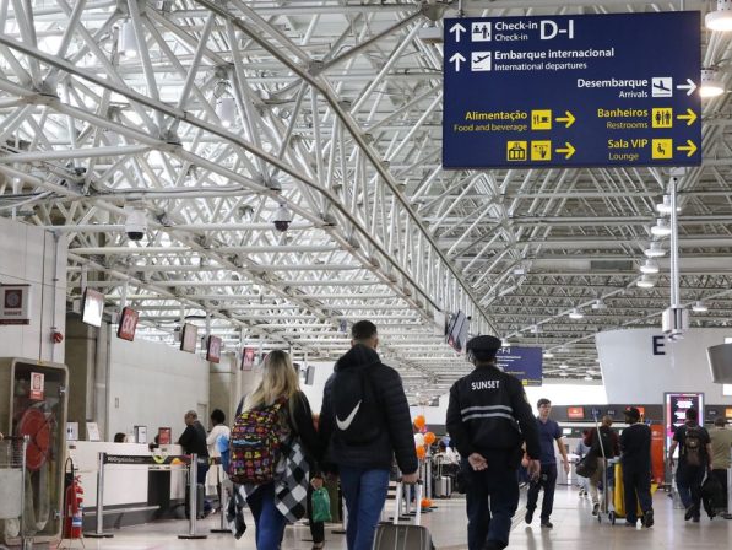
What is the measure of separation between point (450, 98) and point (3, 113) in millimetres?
8825

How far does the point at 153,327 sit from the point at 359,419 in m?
29.1

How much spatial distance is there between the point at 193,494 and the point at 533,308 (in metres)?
34.0

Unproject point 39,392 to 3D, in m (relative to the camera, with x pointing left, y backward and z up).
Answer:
(3.55, -14.29, -1.27)

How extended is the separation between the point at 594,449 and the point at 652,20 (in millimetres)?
8591

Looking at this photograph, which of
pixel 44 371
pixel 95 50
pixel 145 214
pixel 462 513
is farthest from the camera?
pixel 462 513

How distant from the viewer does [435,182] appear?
95.0ft

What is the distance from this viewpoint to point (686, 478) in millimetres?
19828

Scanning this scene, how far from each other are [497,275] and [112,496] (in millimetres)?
21733

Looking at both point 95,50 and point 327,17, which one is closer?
point 95,50

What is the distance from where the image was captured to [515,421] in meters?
9.04

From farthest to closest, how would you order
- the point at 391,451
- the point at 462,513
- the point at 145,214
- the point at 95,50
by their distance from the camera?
the point at 462,513, the point at 145,214, the point at 95,50, the point at 391,451

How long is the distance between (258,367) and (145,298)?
830 centimetres

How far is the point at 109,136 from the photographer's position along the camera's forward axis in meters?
17.3

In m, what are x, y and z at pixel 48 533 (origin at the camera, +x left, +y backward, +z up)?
(3.45, -14.25, -2.80)

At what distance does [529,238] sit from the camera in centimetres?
3281

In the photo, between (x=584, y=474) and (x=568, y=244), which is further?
(x=568, y=244)

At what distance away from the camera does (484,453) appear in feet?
29.4

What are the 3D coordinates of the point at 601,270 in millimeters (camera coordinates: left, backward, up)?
(-6796, -37747, 124)

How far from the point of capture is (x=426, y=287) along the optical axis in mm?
26380

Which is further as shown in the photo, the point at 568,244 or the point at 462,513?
the point at 568,244

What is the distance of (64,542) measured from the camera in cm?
1529

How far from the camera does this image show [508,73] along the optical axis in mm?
12550
